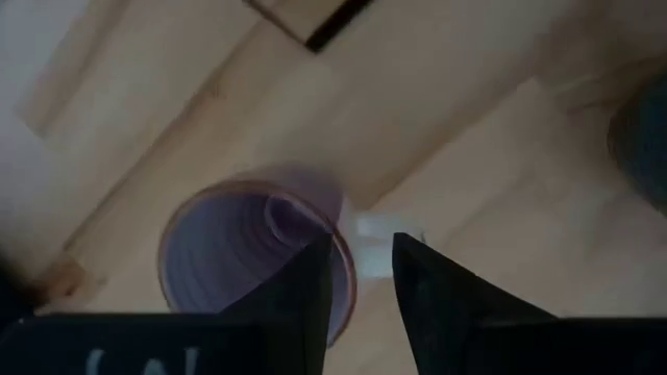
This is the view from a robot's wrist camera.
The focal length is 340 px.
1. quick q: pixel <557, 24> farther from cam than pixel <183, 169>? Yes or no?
No
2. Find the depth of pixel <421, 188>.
24.0 centimetres
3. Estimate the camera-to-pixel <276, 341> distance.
4.1 centimetres
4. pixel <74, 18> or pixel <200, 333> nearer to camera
Pixel <200, 333>
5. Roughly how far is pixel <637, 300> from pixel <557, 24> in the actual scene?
20.1 centimetres
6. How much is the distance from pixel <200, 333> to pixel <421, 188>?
21.9 centimetres
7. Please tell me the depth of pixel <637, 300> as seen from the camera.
23.9 centimetres
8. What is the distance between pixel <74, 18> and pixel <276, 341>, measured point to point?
28.7 centimetres
